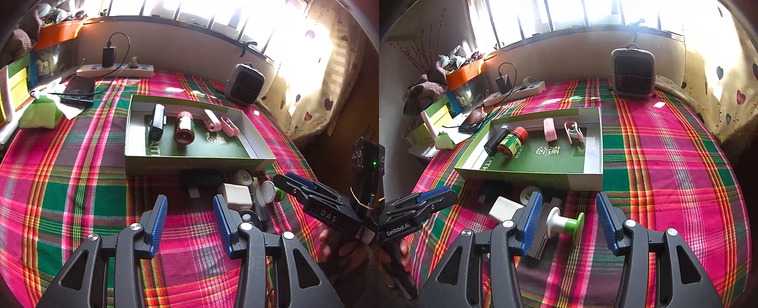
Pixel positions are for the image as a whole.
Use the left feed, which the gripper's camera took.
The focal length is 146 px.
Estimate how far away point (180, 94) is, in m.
0.35
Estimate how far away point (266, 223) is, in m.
0.18
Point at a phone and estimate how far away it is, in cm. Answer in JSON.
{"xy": [79, 89], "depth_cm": 22.4}
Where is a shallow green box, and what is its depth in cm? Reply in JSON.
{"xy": [199, 161], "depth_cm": 17.3}
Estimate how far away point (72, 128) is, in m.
0.18
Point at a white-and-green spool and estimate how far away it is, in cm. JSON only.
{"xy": [270, 192], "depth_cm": 18.6}
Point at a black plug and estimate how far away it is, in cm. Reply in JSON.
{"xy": [201, 180], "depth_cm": 17.8}
